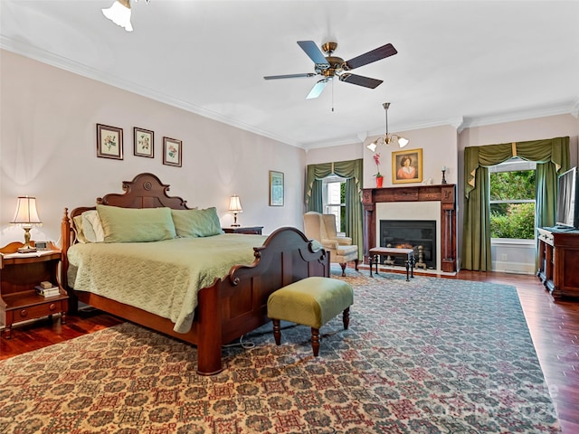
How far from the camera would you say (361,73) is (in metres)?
3.66

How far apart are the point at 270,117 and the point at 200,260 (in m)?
3.76

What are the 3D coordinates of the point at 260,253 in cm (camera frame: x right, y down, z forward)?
(-24, 30, 256)

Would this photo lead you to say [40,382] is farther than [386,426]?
Yes

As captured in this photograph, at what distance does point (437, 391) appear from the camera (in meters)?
1.91

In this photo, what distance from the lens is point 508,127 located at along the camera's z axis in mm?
5324

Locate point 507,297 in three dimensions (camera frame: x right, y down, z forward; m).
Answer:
(2.73, 1.00, 3.91)

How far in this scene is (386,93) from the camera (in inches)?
168

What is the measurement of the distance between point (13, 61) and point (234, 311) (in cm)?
327

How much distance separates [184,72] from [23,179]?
2.01 m

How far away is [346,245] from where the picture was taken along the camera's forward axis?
18.5ft

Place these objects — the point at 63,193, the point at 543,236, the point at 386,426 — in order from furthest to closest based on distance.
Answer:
the point at 543,236 → the point at 63,193 → the point at 386,426

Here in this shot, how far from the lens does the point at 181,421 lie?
164 centimetres

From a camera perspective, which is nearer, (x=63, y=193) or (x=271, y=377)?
(x=271, y=377)

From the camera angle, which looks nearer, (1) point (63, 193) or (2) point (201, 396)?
(2) point (201, 396)

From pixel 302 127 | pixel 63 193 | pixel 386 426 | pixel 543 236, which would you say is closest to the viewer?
pixel 386 426

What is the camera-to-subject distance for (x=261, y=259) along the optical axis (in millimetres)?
2580

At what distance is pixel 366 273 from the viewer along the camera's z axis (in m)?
5.43

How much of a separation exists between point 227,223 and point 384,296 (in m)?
2.88

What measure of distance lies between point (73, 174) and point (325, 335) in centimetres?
321

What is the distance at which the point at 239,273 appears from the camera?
233 cm

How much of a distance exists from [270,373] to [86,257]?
2164 millimetres

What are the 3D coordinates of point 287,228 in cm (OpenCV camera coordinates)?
(-2, 11, 296)
